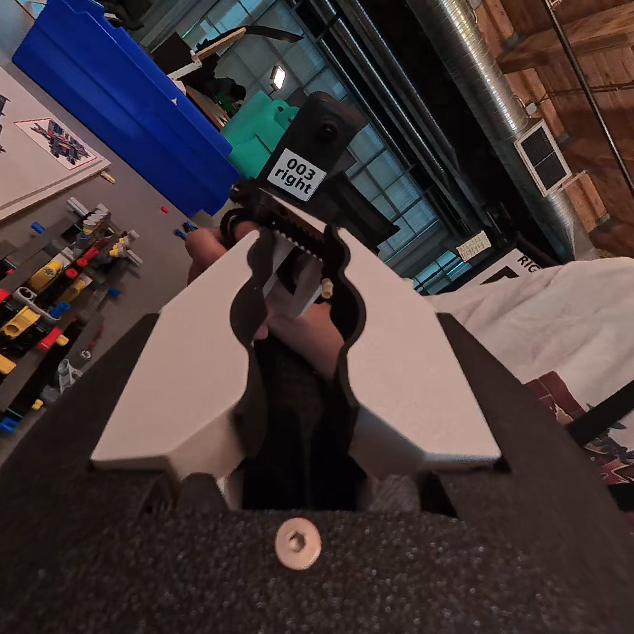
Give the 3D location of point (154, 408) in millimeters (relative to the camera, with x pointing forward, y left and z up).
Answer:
(73, 31, -17)

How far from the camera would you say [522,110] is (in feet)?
11.724

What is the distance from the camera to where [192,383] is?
0.078m

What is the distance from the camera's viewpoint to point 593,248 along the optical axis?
4499mm

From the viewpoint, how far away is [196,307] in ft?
0.315

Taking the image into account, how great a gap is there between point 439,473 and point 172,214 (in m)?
0.509

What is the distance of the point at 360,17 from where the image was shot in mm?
4577

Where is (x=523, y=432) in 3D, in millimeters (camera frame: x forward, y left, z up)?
(72, -36, -20)

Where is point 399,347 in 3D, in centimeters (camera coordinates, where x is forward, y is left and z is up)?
(8.7, -1.8, -0.6)

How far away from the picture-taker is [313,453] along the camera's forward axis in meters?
0.341

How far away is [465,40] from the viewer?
10.420 ft

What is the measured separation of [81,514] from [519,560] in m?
0.060

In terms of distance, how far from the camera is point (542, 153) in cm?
367.4

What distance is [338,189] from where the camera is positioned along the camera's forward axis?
1.575 meters

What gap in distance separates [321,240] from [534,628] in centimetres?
13.8
